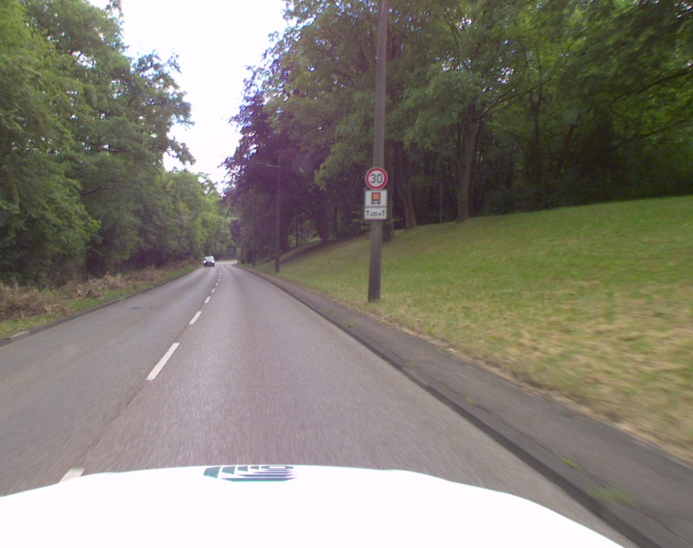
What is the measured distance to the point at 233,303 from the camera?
18.5 metres

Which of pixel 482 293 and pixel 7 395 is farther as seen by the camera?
pixel 482 293

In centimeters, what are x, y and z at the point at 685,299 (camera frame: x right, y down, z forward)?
(447, 32, 863)

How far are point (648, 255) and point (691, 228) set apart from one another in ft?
6.95

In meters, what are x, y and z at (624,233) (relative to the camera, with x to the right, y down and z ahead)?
(6.64, -1.03, 15.31)

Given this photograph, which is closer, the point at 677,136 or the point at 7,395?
the point at 7,395

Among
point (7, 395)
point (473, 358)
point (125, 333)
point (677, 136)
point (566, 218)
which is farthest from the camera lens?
point (677, 136)

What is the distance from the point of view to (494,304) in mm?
11340

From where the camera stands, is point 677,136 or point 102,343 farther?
point 677,136

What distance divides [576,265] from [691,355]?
23.9ft

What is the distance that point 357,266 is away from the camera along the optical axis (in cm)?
2897

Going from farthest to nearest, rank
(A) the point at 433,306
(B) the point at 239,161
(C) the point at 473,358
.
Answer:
(B) the point at 239,161, (A) the point at 433,306, (C) the point at 473,358

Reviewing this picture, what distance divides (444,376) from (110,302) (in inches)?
567

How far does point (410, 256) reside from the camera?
2600 centimetres

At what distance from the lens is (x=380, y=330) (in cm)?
1084

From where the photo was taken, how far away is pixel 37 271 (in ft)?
63.0

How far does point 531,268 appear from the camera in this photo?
14556 millimetres

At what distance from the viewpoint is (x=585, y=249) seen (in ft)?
49.5

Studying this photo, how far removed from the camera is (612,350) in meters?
7.12

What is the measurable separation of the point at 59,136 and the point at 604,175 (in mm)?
28702

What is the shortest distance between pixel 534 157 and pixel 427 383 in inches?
1403

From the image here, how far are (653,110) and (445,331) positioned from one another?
2930 cm

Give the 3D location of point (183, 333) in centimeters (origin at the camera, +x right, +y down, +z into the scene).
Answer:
(-340, 121, 1094)
